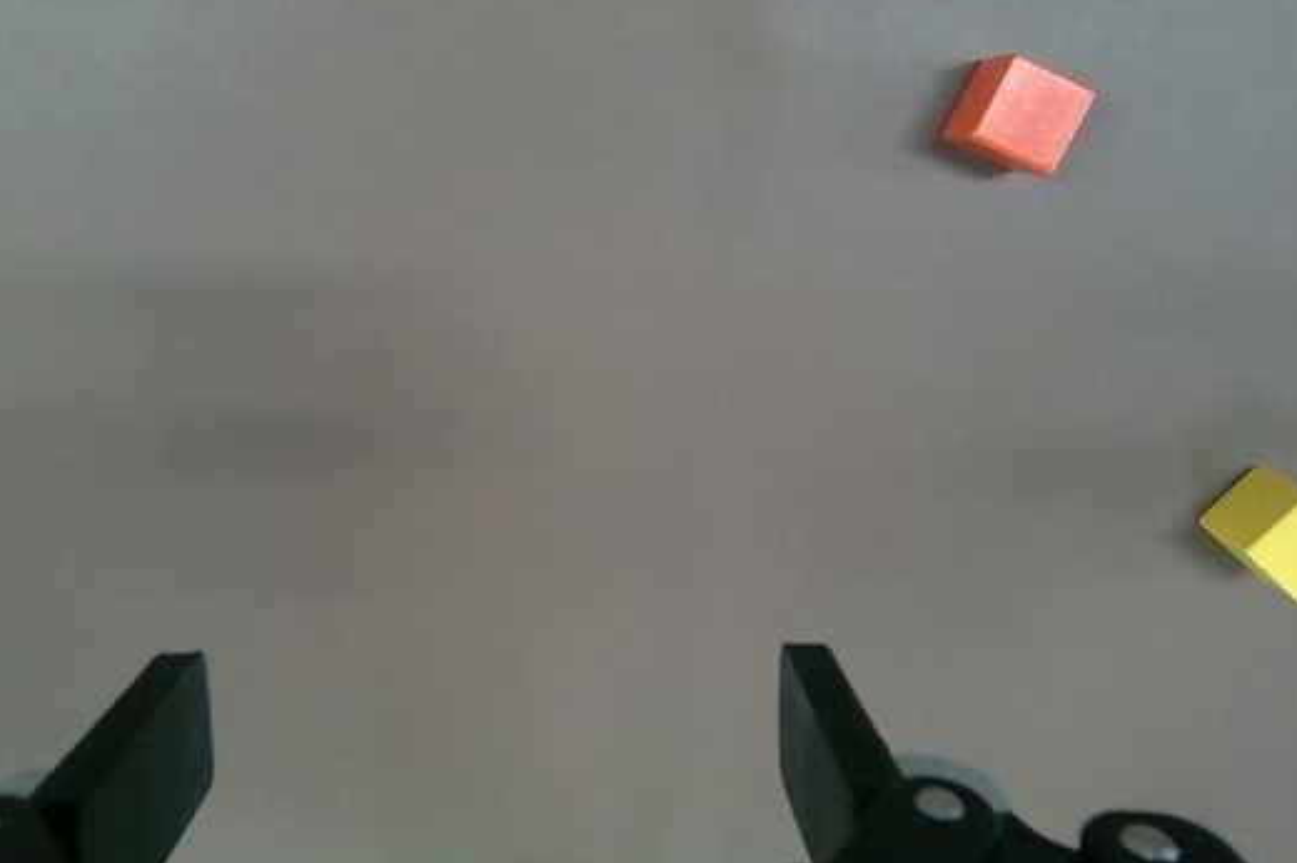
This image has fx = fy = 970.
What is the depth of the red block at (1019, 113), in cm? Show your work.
True size ≈ 6.0 cm
Endpoints: (969, 87), (1070, 140)
Size in pixels = √((1070 − 969)² + (140 − 87)²) = 114 px
Depth = focal length × true size / size in pixels = 970 × 6.0 / 114 = 51.1 cm
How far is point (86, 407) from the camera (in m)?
0.610
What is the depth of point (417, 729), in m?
0.642
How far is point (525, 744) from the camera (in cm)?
64.1
